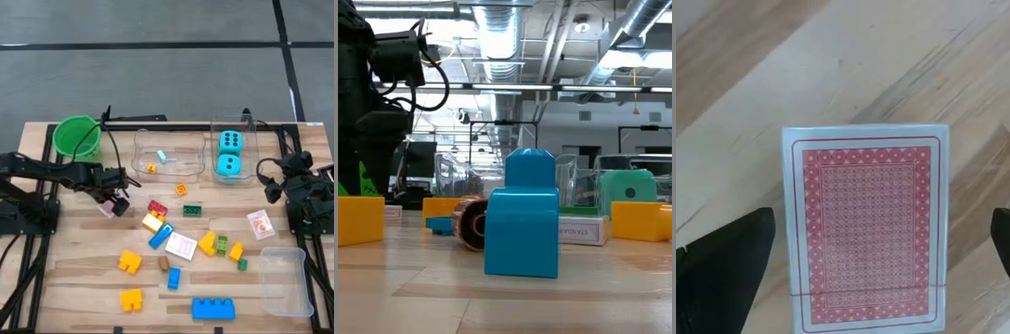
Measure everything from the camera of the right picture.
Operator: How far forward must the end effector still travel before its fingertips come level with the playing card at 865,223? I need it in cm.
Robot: Estimated 1 cm.
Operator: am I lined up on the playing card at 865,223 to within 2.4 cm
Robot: Yep
